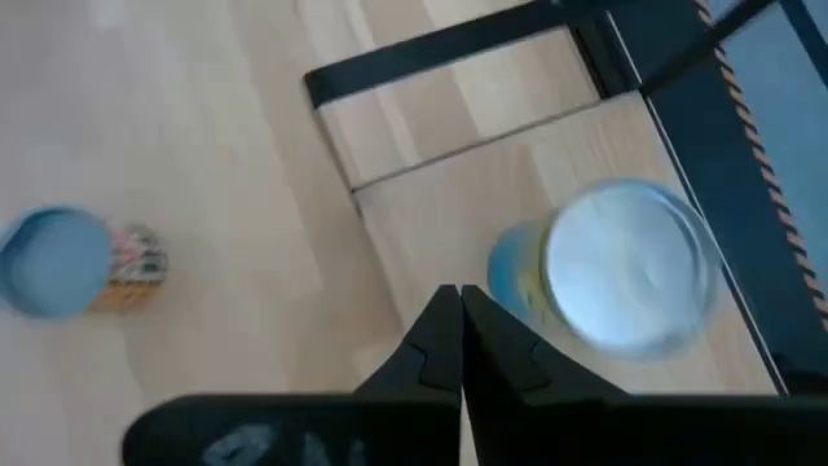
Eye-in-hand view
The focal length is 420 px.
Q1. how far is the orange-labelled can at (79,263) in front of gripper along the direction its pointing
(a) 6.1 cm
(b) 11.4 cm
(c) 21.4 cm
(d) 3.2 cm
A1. (b) 11.4 cm

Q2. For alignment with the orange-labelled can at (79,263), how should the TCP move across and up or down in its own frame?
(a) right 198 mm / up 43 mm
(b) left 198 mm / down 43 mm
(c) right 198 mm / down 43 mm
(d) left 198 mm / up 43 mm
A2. (b) left 198 mm / down 43 mm

